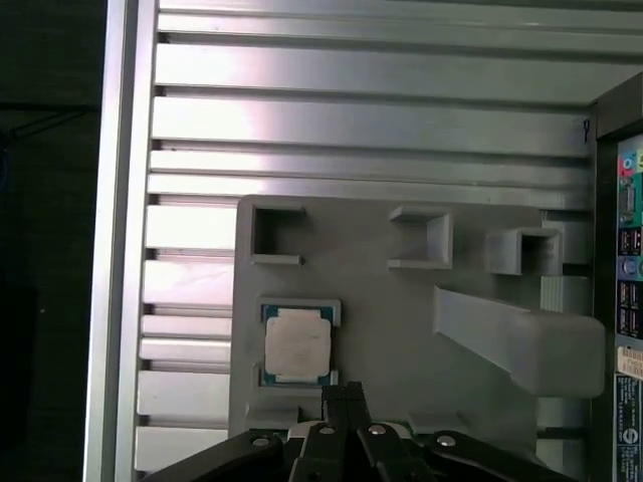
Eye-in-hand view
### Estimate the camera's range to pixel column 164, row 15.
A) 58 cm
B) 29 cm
B

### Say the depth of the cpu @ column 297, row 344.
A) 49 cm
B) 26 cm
B

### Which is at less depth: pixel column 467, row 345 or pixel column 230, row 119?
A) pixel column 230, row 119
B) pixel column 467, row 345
B

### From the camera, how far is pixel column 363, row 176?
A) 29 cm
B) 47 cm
A

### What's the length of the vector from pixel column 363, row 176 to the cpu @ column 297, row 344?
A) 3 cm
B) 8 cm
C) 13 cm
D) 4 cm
C

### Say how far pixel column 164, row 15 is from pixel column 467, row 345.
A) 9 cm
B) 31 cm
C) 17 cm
B

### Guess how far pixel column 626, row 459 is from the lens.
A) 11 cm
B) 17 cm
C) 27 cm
C

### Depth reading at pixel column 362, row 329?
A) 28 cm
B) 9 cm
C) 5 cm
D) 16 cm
A

